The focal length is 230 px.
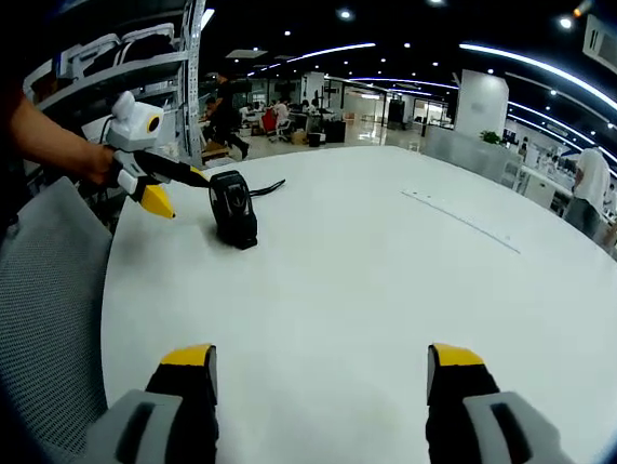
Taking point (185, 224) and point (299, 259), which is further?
point (185, 224)

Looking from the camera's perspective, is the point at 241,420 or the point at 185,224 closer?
the point at 241,420

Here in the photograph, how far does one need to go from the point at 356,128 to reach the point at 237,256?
577.0cm

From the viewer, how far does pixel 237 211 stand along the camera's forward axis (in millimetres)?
286

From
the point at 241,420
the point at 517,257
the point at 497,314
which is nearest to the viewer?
the point at 241,420

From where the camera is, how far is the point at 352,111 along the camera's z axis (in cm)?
530.9

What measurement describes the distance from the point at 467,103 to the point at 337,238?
5559 mm

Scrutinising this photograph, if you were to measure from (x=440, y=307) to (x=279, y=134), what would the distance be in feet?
17.294

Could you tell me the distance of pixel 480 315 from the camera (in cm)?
19.2

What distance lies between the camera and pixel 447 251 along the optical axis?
29.8 cm

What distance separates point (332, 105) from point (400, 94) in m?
1.922

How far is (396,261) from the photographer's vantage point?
0.278 meters

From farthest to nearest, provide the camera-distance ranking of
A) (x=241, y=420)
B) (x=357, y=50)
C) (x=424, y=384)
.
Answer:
(x=357, y=50) > (x=424, y=384) > (x=241, y=420)

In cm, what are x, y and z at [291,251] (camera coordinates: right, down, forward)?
(-2.2, 2.5, 29.4)

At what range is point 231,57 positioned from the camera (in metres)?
4.279

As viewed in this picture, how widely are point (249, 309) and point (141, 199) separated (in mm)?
180

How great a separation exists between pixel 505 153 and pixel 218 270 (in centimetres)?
126.2

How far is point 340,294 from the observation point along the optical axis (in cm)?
23.0

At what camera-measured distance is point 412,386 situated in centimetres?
13.8

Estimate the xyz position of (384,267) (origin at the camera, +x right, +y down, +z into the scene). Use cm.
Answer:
(9.2, 4.4, 26.7)

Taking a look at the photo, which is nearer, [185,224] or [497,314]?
[497,314]

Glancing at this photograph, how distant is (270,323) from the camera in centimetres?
19.8

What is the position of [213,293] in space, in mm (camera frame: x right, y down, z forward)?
(-104, 65, 226)
